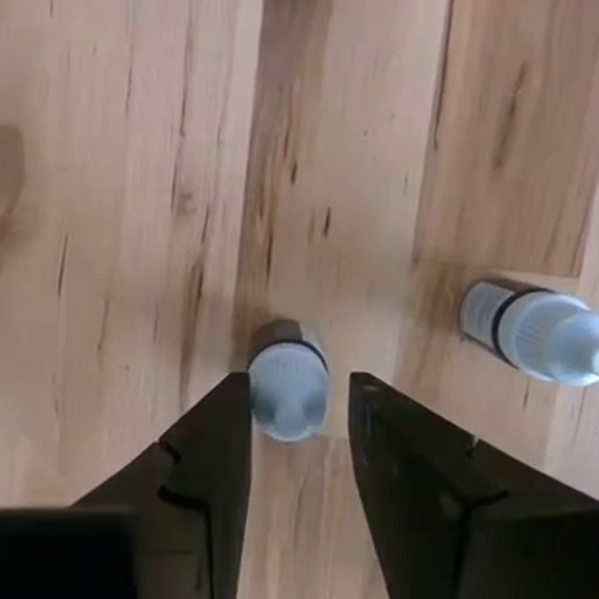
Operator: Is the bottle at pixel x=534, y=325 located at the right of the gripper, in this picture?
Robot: yes
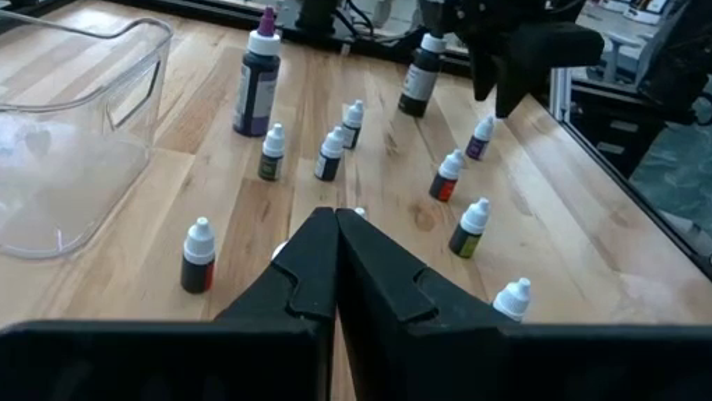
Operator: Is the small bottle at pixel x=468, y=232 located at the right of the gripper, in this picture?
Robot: yes
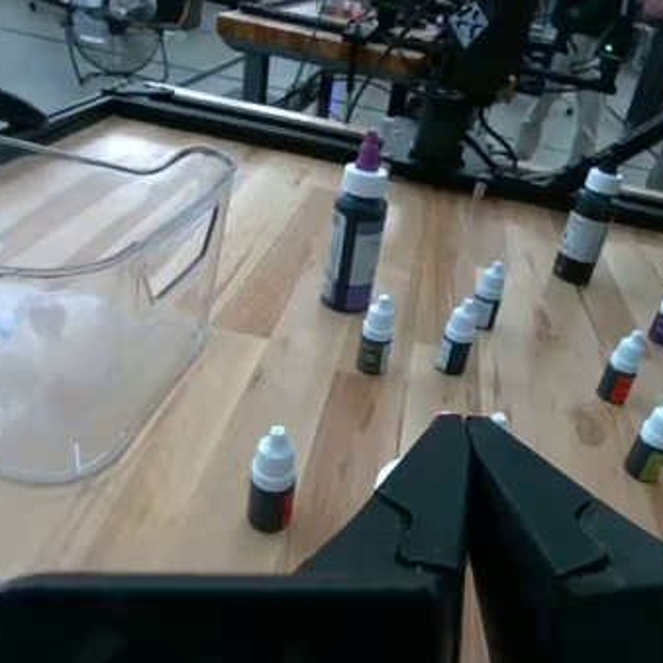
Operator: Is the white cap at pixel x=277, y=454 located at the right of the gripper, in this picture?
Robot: no
